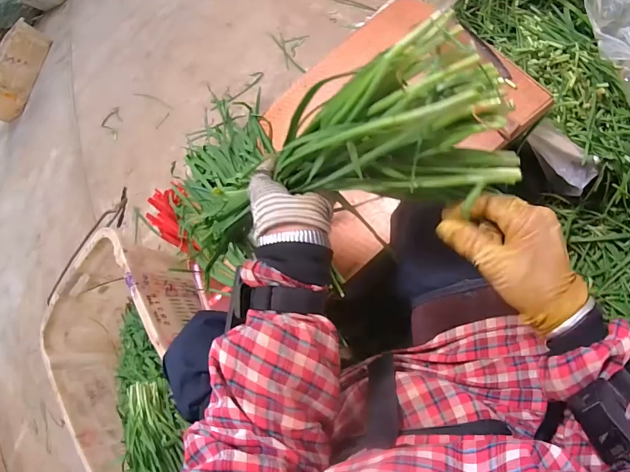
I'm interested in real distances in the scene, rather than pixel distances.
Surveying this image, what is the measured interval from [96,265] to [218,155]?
1.309 feet

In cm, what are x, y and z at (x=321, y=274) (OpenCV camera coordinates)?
(0.6, 3.4, 35.3)

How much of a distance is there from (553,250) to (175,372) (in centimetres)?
49.9

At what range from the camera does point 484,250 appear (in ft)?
0.944

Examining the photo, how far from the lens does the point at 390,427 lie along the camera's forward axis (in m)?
0.317

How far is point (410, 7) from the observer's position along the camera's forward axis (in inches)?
25.89

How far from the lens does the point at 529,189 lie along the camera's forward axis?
69.7 centimetres

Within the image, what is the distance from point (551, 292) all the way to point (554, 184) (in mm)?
516

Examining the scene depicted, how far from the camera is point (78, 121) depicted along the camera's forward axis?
1.424 metres

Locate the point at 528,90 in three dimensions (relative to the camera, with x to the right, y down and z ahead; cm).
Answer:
(31.5, -23.7, 53.2)

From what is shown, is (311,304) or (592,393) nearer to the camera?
(592,393)

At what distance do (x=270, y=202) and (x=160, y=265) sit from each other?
0.590 metres

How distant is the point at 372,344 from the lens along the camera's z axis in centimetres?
81.4

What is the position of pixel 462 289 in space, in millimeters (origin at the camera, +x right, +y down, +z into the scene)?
(168, 61, 440)

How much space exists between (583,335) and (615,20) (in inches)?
26.79

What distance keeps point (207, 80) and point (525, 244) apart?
1156 millimetres

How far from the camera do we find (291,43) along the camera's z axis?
109.3 cm

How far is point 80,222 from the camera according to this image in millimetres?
1341

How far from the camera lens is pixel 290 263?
1.111ft

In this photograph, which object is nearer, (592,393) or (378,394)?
(592,393)
